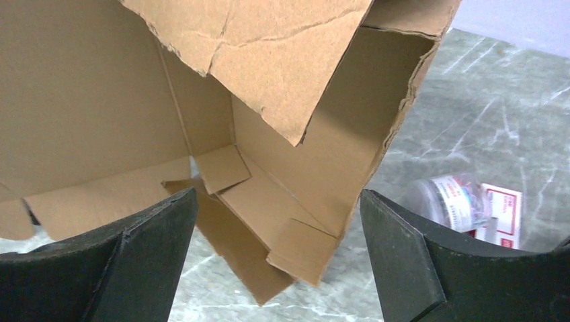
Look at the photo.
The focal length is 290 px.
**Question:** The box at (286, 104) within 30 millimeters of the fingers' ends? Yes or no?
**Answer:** no

